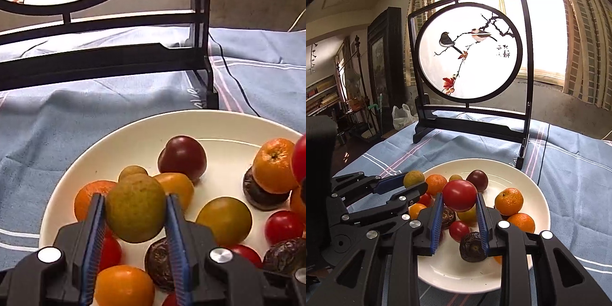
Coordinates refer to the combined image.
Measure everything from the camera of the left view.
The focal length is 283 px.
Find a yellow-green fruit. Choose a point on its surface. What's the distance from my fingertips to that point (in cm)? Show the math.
Where the fingertips would meet: at (133, 206), depth ≈ 13.1 cm
Yellow-green fruit: at (136, 207), depth ≈ 10.7 cm
Forward = object depth - fingertip depth = 10.7 - 13.1 = -2.4 cm
Right of the fingertips ≈ 0.1 cm
Down from the fingertips ≈ -0.6 cm
Distance = √(forward² + right² + down²) = √((-2.4)² + 0.1² + (-0.6)²) = 2.5 cm
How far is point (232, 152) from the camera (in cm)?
26.2
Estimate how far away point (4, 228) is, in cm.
21.7
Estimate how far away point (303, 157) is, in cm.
9.2
